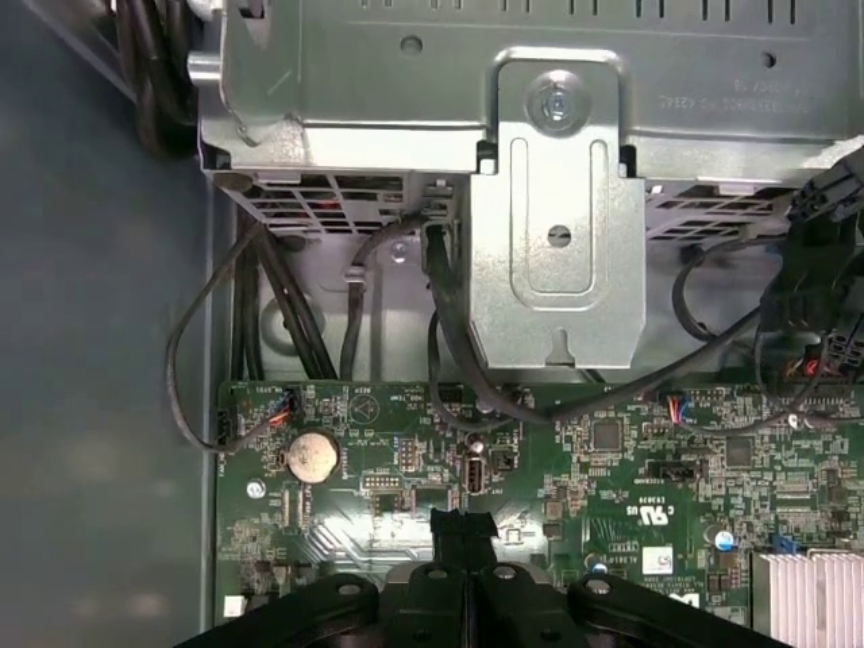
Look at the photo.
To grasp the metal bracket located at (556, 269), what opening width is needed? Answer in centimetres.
Maybe 4.7 centimetres.
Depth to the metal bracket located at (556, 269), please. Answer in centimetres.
Its depth is about 14.5 centimetres.
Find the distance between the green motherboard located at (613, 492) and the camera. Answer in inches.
Somewhere near 8.9 inches.
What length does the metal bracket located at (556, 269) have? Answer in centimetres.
It measures roughly 8.6 centimetres.
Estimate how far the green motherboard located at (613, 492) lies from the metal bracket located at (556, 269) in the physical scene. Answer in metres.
About 0.126 metres.
